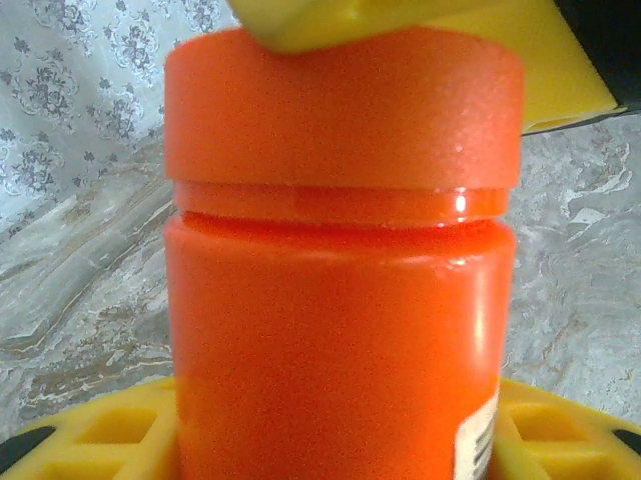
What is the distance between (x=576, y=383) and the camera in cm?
29.0

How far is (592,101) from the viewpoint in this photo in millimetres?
87

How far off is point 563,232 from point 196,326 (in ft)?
1.373

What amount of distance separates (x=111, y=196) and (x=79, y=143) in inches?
3.04

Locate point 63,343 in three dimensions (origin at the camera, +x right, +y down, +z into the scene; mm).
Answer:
(-219, 86, 326)

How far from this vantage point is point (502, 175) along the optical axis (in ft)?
0.170

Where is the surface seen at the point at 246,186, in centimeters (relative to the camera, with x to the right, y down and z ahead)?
(-0.9, -0.7, 4.7)

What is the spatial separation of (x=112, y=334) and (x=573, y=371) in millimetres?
371

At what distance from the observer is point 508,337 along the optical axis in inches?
12.44

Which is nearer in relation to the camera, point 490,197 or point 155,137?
point 490,197

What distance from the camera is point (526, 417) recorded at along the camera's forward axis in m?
0.067

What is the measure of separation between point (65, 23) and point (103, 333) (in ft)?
1.038

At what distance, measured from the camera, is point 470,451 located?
54mm

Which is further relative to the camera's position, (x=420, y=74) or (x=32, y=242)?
(x=32, y=242)

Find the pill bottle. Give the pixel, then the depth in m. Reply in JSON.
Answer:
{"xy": [341, 300], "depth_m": 0.045}

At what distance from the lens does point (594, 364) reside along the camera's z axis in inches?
11.77

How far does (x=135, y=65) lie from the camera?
0.474 meters

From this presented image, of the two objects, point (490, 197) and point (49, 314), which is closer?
point (490, 197)
